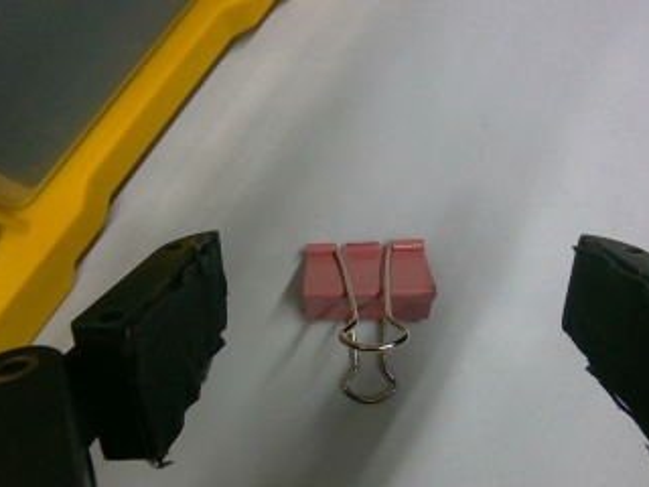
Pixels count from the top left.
[request] Which one is deeper in the image, the point at (x=351, y=313) or the point at (x=560, y=53)?
[reply] point at (x=560, y=53)
[request] how far the point at (x=218, y=141) from the point at (x=351, y=313)
Answer in centimeters. Digits only.
[reply] 8.8
[request] For the log: distance between the point at (x=560, y=53) and the point at (x=374, y=45)? Answer in centimeters. Digits only.
[reply] 7.7
[request] camera to the point at (x=635, y=53) distance pls
Answer in centimeters. Digits only.
[reply] 17.2
[request] Need depth of the point at (x=218, y=141) from the camera. Answer in centimeters. Digits only.
[reply] 17.4
[request] Does the gap between the lens and the point at (x=374, y=45) exceed 37 centimeters?
[reply] no
[request] what's the real distance the point at (x=635, y=53) to the point at (x=623, y=149)
Answer in centimeters. Digits only.
[reply] 4.4
